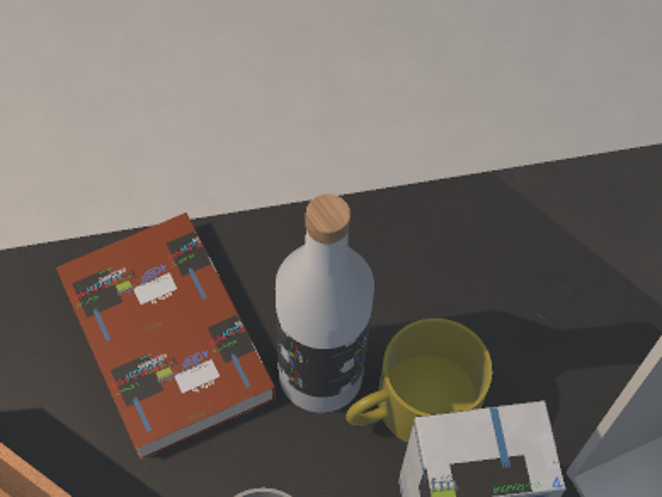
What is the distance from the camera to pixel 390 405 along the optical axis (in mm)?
1027

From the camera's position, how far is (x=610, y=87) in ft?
6.769

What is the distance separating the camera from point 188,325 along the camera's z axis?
3.529ft

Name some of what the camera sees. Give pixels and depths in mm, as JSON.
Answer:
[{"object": "box", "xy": [479, 477], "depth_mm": 882}]

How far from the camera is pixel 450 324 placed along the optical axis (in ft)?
3.394

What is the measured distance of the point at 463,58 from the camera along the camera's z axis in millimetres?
2085

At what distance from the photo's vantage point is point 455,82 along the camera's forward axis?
2.063 m

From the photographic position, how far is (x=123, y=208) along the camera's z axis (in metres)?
1.941
